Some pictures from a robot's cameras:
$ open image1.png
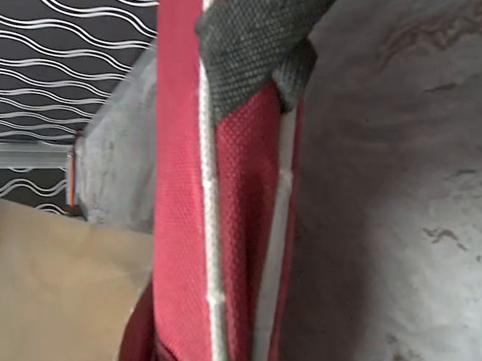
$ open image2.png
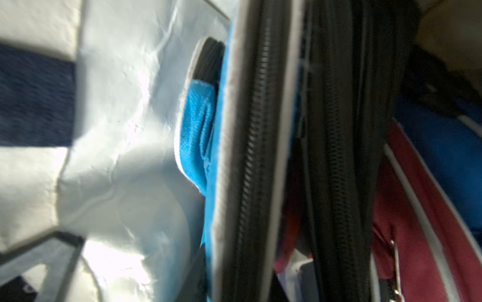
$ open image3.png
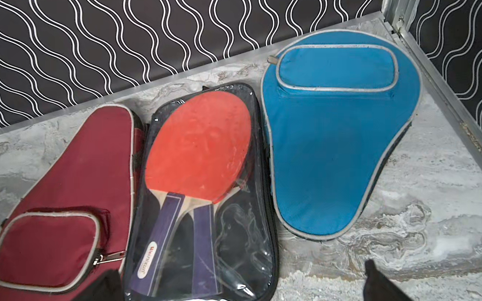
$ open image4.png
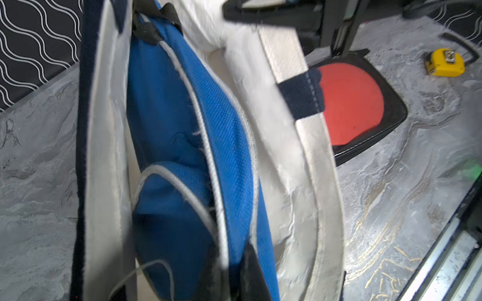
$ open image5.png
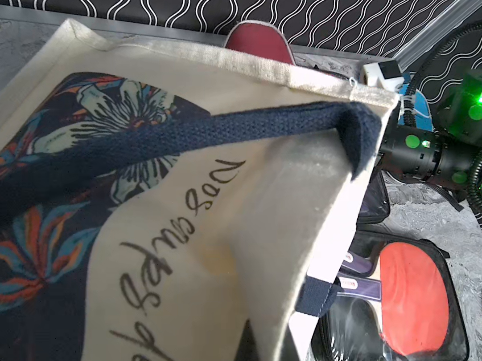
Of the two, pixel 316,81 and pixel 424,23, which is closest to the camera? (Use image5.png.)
pixel 316,81

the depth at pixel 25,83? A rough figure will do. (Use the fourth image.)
45 cm

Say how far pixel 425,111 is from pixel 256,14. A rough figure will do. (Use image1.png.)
10 cm

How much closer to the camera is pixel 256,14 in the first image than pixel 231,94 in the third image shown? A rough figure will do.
29 cm

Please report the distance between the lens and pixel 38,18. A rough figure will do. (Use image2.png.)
7 cm

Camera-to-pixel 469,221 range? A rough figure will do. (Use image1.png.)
13 cm

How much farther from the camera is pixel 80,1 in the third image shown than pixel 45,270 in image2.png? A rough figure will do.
27 cm

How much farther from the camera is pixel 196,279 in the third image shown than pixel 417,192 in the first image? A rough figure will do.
12 cm

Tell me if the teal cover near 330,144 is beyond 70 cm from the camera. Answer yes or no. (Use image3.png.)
no

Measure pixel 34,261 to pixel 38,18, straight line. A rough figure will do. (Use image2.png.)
11 cm

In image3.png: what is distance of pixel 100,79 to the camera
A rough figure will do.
47 cm

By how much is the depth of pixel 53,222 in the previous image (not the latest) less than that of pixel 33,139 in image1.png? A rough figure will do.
30 cm

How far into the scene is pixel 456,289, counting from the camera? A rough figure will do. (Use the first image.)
13 cm

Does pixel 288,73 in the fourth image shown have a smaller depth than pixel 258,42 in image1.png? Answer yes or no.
no

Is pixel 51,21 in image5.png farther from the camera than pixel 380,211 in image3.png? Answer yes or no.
yes

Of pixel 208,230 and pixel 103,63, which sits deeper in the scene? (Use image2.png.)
pixel 103,63

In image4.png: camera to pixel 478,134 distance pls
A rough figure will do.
41 cm

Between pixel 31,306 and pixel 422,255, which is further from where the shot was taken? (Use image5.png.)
pixel 422,255

